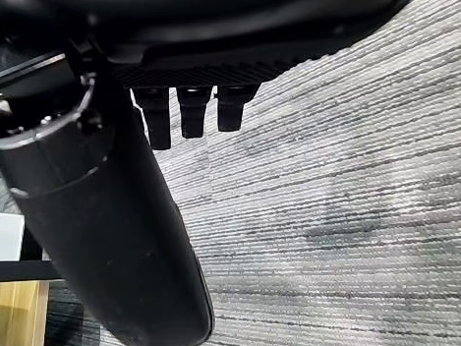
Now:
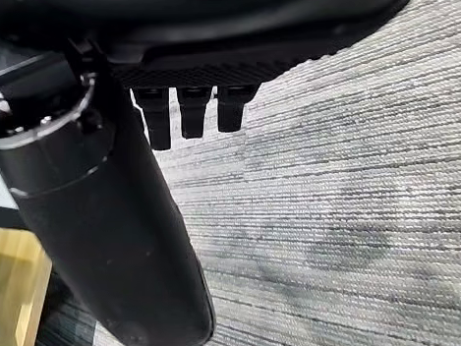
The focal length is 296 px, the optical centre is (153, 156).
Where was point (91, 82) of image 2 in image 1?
on the gripper
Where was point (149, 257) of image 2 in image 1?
on the gripper
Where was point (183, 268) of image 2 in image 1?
on the gripper
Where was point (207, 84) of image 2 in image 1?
on the gripper
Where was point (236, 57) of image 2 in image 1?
on the gripper
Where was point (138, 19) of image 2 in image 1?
on the gripper
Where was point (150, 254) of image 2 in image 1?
on the gripper
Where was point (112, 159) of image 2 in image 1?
on the gripper
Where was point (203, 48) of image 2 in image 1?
on the gripper
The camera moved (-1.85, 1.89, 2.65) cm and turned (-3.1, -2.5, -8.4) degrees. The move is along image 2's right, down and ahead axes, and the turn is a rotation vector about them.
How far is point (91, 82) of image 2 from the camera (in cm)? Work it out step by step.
Same point in image 1: it moves with the camera, so can't triangulate
Depth by eye ≈ 5.9 cm
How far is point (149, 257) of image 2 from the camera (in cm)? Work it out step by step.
Same point in image 1: it moves with the camera, so can't triangulate
Depth by eye ≈ 7.2 cm
